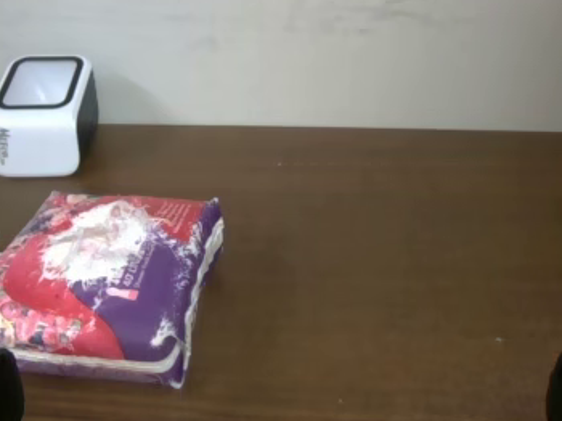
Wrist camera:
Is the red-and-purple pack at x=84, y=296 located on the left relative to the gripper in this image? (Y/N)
Y
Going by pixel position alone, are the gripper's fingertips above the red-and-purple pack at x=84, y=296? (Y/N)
N
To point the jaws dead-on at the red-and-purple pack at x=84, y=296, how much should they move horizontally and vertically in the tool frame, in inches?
4 inches to the left / 4 inches down
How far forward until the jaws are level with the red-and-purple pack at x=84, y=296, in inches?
6 inches
